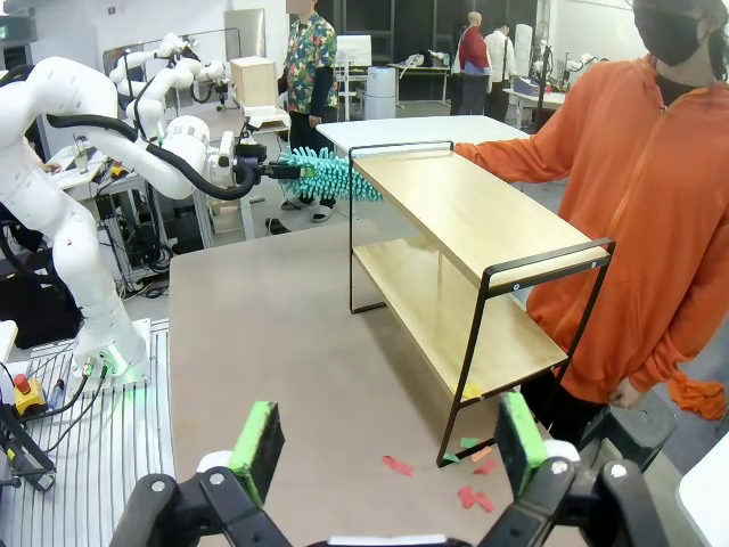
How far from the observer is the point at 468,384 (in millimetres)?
497

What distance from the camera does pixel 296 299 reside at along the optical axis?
3.078 ft

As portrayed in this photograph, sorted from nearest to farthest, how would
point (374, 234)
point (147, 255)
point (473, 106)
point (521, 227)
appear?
1. point (521, 227)
2. point (374, 234)
3. point (147, 255)
4. point (473, 106)

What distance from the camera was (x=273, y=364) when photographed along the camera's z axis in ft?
2.56

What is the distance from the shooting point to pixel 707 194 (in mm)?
370

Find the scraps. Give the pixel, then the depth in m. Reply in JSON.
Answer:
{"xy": [466, 496], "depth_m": 0.528}

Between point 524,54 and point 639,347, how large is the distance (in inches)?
201.39

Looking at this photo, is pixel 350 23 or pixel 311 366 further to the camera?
pixel 350 23

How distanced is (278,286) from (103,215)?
6.055 feet

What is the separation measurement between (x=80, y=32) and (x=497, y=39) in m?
4.76

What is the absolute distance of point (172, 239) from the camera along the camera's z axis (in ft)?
8.85

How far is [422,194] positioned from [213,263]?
0.73 m

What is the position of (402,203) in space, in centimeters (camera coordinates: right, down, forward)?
(6.4, -10.7, 53.2)

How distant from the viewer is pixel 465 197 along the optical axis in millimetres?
537

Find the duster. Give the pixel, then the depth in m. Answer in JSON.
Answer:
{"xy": [325, 173], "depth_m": 0.825}

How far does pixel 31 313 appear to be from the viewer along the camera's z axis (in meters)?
1.65

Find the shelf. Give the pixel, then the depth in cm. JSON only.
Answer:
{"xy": [467, 251], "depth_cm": 42.7}

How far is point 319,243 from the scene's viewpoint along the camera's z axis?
113.1cm

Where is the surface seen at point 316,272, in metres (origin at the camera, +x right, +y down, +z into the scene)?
(-0.093, -0.031, 1.016)

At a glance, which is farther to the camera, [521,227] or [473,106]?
[473,106]
